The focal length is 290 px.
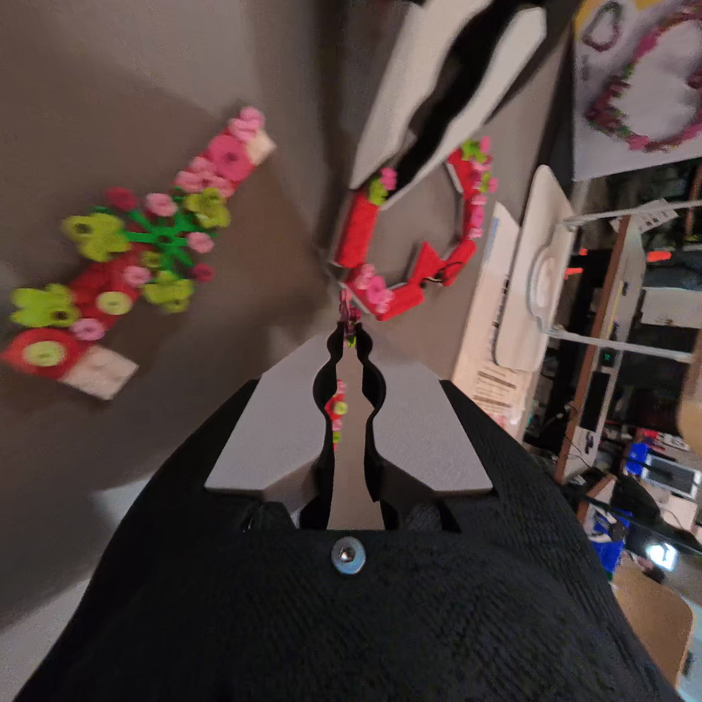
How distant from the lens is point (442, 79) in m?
0.145

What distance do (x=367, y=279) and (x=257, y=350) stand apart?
70 millimetres

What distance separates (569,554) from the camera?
0.176 ft

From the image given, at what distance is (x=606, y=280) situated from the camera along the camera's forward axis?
127.3 centimetres

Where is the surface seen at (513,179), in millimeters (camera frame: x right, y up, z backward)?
(160, 170, -291)

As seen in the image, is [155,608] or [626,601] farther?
[626,601]

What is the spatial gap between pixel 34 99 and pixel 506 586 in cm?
17.3

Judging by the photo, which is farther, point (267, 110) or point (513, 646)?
point (267, 110)

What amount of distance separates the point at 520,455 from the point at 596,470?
2.384m

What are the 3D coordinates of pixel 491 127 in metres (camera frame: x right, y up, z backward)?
(0.119, 0.189, -0.249)

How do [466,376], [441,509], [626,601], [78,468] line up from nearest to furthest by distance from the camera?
[441,509], [78,468], [466,376], [626,601]

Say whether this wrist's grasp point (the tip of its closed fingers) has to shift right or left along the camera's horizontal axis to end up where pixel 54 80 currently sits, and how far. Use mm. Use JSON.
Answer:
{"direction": "left", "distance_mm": 93}

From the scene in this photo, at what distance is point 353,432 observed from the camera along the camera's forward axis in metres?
0.209

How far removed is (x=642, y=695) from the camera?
39 mm

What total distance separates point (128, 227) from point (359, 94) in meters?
0.141

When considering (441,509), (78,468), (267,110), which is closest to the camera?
(441,509)

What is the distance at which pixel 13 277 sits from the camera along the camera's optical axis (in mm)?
94

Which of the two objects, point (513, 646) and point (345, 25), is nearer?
point (513, 646)

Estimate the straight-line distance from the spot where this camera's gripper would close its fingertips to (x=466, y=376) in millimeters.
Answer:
195

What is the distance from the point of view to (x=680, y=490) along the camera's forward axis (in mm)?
2326

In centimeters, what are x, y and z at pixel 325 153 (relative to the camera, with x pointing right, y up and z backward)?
(-1.4, 10.5, -15.7)

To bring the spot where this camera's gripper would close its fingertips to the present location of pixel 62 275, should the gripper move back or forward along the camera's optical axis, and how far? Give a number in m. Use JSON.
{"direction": "back", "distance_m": 0.052}

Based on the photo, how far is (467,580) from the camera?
4.7cm

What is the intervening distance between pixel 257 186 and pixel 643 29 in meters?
0.425

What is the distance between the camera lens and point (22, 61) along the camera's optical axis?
0.088 meters

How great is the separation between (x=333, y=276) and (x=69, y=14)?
0.422ft

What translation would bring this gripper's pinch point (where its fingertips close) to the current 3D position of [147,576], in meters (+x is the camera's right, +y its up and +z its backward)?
(-0.035, -0.053, 0.102)
